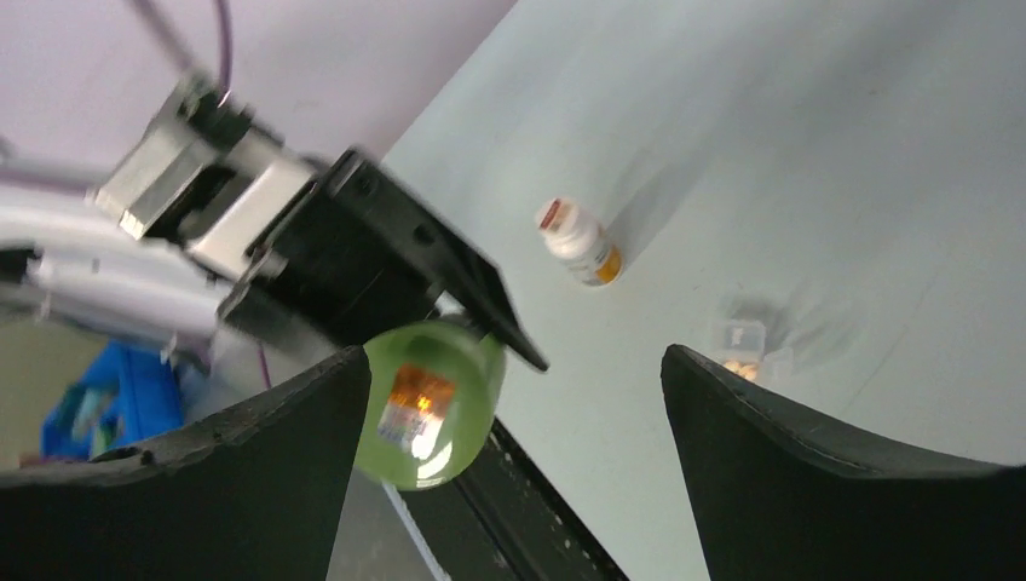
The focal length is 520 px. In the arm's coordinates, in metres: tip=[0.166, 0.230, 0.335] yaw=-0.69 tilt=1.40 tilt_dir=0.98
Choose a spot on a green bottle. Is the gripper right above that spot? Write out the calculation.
Green bottle: at (436, 360)
Going straight down, the gripper lands at: (719, 486)
Gap right in the image ≈ -0.028 m
Gap up in the image ≈ 0.002 m
Image right, in the arm's axes = (cos(yaw), sin(yaw)) = (cos(-0.69), sin(-0.69)) = (0.771, -0.637)
Image up, in the arm's axes = (-sin(yaw), cos(yaw)) = (0.637, 0.771)
Move = gap right × image right + gap up × image up = -0.028 × (0.771, -0.637) + 0.002 × (0.637, 0.771) = (-0.020, 0.019) m
Target = tip + move = (0.166, 0.230) + (-0.020, 0.019) = (0.146, 0.249) m
Distance to move = √((-0.020)² + 0.019²) = 0.028 m
Lined up (within 0.02 m)? 0.028 ≥ 0.02, so no
